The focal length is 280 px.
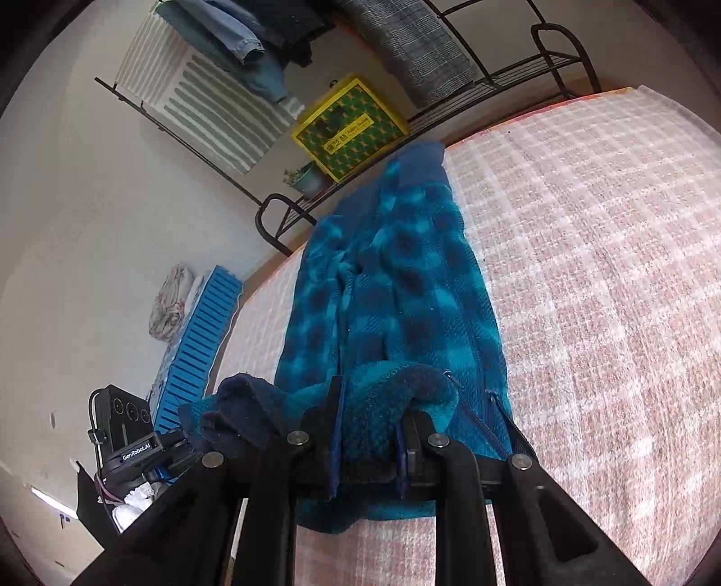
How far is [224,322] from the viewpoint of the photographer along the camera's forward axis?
77.22 inches

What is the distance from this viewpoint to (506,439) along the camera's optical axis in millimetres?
135

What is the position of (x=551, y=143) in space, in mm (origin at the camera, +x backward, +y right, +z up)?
(-247, 242, 217)

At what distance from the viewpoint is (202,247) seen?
1881mm

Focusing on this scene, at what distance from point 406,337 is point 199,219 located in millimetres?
2014

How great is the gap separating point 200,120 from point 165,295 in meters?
1.623

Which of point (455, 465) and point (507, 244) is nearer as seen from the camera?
point (455, 465)

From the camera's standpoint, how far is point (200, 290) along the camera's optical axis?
1957 millimetres

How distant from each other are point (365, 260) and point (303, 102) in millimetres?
1021

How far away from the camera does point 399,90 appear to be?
85.4cm

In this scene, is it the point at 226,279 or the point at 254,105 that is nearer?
the point at 254,105

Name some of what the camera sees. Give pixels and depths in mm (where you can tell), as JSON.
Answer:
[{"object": "blue crate", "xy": [198, 347], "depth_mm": 1737}, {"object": "potted plant", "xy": [309, 180], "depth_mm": 1014}, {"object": "bed cover", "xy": [608, 270]}]

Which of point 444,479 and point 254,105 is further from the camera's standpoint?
point 254,105

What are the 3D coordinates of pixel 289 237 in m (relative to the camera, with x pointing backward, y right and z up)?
(-1.710, -0.480, 0.477)

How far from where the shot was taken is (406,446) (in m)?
0.078

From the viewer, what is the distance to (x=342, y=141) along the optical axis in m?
0.825

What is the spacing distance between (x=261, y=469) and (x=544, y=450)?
0.535 feet

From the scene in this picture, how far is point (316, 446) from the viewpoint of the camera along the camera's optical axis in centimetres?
7.6
